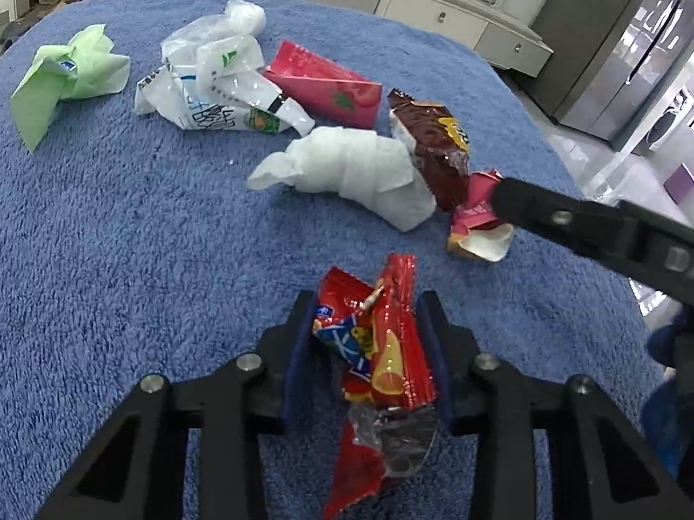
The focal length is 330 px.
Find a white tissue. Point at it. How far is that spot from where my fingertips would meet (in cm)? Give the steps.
Where the fingertips would meet: at (367, 298), depth ≈ 13.1 cm
White tissue: at (365, 167), depth ≈ 15.3 cm
Forward = object depth - fingertip depth = 15.3 - 13.1 = 2.2 cm
Right of the fingertips ≈ -0.1 cm
Down from the fingertips ≈ -5.6 cm
Straight-line distance = sqrt(forward^2 + right^2 + down^2) = sqrt(2.2^2 + (-0.1)^2 + (-5.6)^2) = 6.0 cm
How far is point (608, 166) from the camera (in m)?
1.802
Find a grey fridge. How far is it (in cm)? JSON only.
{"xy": [602, 28], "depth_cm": 130.3}
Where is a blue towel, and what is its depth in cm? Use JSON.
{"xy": [114, 254], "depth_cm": 10.9}
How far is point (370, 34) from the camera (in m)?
0.321
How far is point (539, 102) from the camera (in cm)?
182.3
